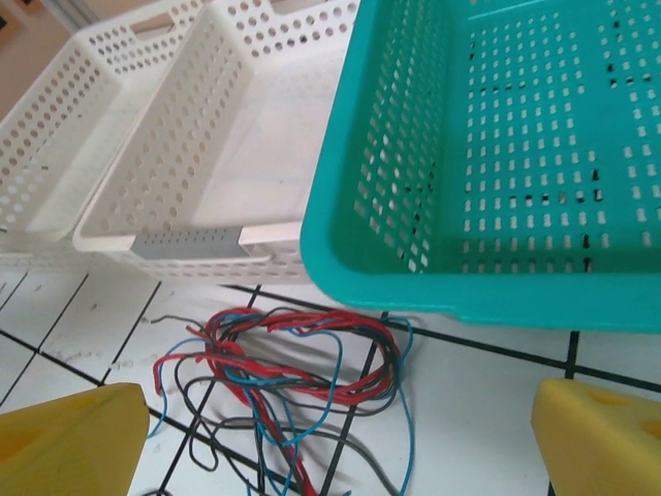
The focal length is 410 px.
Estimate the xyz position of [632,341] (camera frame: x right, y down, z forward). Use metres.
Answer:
(0.143, 0.042, 0.191)

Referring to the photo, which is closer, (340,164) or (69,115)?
(340,164)

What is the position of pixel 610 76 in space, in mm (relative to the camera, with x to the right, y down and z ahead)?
(187, -117, 269)

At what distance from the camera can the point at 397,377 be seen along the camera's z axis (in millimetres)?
221

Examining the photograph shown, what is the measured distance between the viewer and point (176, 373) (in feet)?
0.933

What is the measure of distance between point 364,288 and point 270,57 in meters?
0.377

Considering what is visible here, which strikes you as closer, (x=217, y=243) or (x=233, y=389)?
(x=217, y=243)

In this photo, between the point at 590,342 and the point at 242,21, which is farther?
the point at 242,21

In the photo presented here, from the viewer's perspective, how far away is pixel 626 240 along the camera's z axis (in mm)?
212

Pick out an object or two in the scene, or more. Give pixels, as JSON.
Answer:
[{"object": "cables", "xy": [279, 361]}]

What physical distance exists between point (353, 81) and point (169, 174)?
0.692ft

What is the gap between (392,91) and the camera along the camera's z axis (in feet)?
0.754

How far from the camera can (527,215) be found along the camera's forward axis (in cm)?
24.1

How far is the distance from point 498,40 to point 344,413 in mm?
309

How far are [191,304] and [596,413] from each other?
0.288 metres

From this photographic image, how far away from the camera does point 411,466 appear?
199mm

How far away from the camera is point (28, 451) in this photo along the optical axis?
0.063m

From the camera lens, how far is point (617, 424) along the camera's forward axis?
6.9 centimetres
